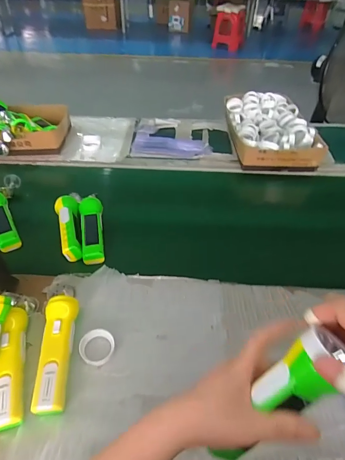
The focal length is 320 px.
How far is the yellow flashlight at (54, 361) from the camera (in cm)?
48.6
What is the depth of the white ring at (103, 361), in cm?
50.7
